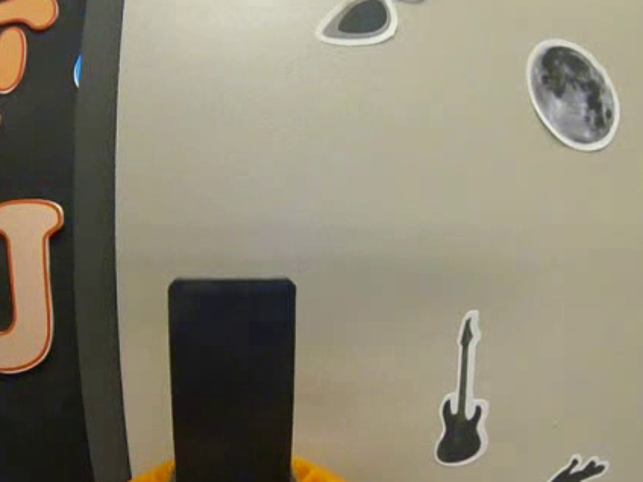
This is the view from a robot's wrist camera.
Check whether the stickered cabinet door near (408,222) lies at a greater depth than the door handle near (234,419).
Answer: yes
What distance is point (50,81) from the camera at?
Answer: 604 millimetres
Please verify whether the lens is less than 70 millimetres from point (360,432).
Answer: no
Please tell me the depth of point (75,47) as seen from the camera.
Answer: 610 millimetres
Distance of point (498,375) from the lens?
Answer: 156 millimetres
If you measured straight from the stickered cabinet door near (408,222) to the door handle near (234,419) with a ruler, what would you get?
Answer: 85 millimetres
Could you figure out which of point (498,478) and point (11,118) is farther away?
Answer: point (11,118)
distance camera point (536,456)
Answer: 159 millimetres
